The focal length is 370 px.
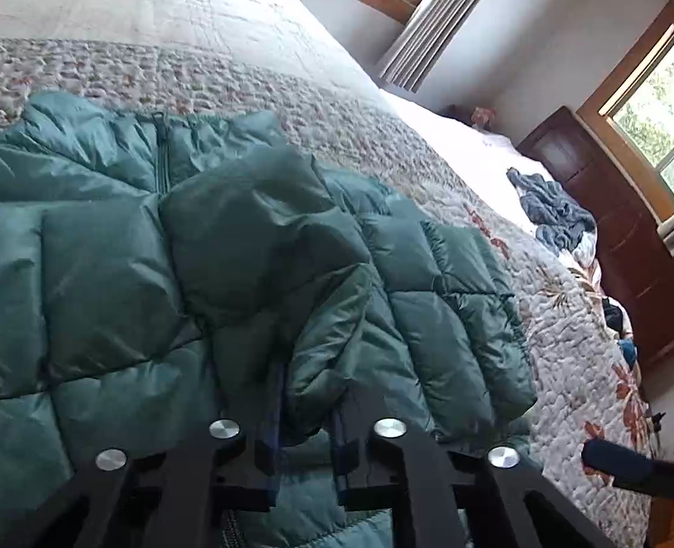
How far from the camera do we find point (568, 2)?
1818mm

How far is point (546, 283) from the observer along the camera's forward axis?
0.437 metres

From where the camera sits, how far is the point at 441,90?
2.295 meters

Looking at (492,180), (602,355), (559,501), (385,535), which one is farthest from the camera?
(492,180)

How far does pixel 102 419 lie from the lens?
0.095 meters

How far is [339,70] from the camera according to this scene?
1.637 ft

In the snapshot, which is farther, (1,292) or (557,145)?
(557,145)

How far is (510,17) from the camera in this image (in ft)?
6.119

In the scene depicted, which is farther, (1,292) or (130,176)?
(130,176)

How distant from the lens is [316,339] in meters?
0.104

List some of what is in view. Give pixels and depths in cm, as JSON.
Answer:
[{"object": "zipper", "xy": [162, 152], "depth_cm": 18.8}]

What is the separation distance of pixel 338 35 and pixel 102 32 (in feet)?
5.990

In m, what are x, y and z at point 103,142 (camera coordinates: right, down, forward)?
(-0.126, -0.071, 0.163)

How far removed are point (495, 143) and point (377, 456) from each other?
239.6cm

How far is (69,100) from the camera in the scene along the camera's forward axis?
0.162m

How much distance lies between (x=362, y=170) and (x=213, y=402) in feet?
0.875

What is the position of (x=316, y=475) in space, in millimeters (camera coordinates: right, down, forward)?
(-7, 82, 135)

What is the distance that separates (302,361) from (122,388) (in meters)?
0.061
